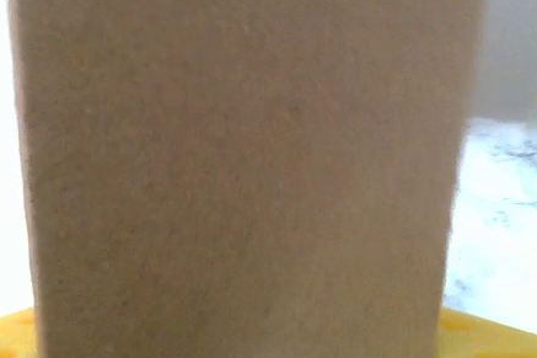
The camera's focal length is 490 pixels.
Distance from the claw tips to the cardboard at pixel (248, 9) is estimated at 2.5 inches.
